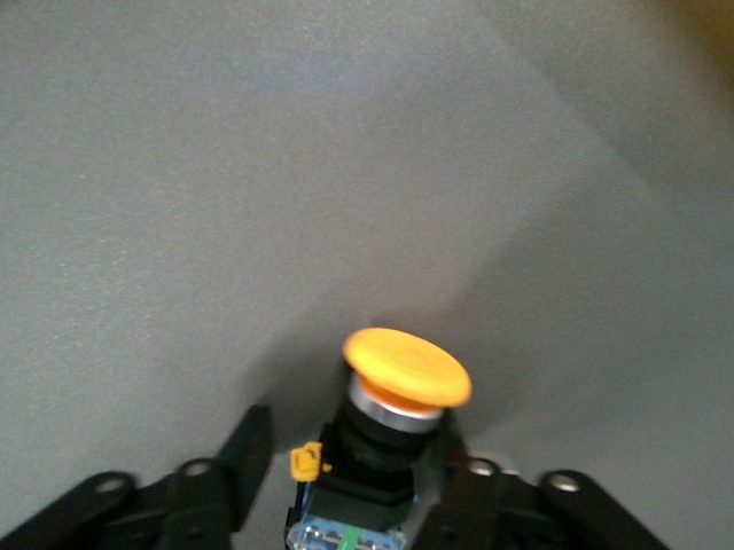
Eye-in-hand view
Question: Estimate how far from the lens the point at column 332, row 132 is.
Answer: 140 millimetres.

Question: Estimate how far from the lens the point at column 688, row 188 is.
Answer: 152 millimetres.

Question: Estimate how far from the lens the point at column 148, row 218 is.
Answer: 140 millimetres.

Question: Estimate how far from the lens the point at column 413, row 460 is.
Answer: 135 millimetres.

Question: Estimate how far from the lens the point at column 439, row 434 is.
Answer: 137 millimetres.

Question: Estimate how far from the lens the point at column 44, row 422 is.
Answer: 149 millimetres.

Question: please estimate depth for the point at column 290, row 324
Answer: Maybe 150 millimetres.

